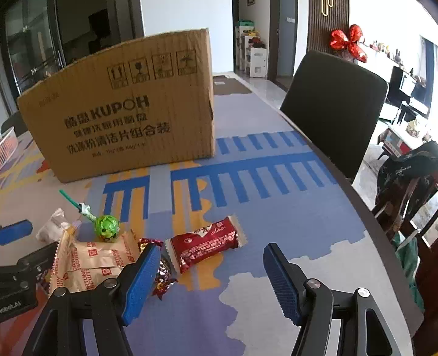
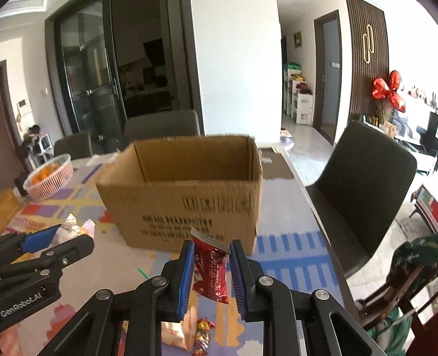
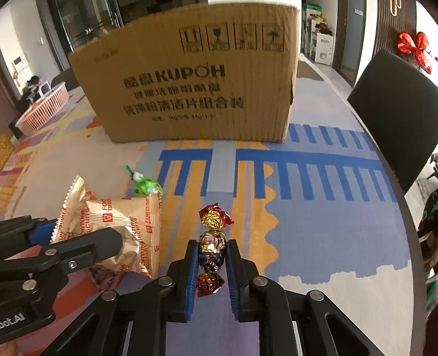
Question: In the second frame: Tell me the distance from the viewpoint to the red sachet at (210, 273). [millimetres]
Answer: 117 millimetres

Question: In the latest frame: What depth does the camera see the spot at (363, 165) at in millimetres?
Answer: 176 millimetres

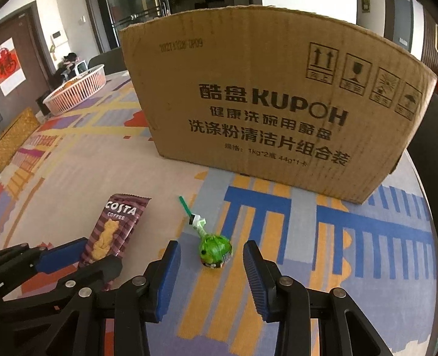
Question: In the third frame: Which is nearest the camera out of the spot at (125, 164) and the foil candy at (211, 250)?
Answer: the foil candy at (211, 250)

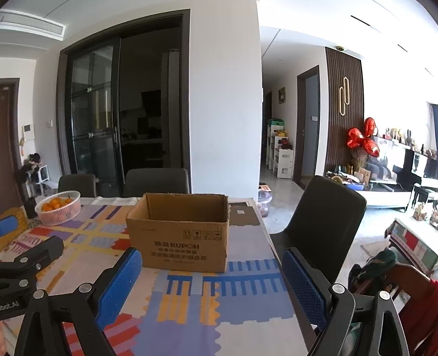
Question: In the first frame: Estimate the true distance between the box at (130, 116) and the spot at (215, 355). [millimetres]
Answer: 219 millimetres

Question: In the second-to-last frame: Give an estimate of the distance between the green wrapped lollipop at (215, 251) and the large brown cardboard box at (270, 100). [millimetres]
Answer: 104 millimetres

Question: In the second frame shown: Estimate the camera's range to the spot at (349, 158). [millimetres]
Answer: 587 millimetres

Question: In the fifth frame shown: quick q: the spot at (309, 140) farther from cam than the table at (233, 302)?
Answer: yes

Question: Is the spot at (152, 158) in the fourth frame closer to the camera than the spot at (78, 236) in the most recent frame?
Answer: yes

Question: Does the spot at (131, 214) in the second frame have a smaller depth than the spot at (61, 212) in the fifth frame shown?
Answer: yes

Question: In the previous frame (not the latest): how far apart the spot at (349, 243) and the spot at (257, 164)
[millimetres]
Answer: 112 millimetres

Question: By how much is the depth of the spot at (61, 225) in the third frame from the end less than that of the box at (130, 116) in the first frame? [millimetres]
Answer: 79 millimetres

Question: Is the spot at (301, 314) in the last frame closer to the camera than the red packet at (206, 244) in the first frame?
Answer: no

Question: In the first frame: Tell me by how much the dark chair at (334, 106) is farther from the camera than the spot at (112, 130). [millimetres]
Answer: 324 millimetres

